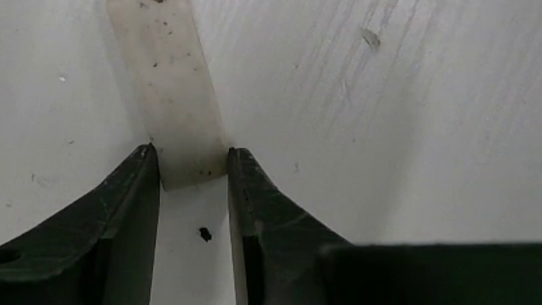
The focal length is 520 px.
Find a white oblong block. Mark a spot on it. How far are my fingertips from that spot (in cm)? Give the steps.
Where the fingertips would meet: pixel (190, 157), depth ≈ 14.9 cm
White oblong block: pixel (152, 19), depth ≈ 14.3 cm
Forward = object depth - fingertip depth = 14.3 - 14.9 = -0.6 cm
Right of the fingertips ≈ -1.0 cm
Down from the fingertips ≈ -3.8 cm
Straight-line distance = √(forward² + right² + down²) = √((-0.6)² + (-1.0)² + (-3.8)²) = 4.0 cm
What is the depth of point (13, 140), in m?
0.15
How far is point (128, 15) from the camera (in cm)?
14.2
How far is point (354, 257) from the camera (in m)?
0.03
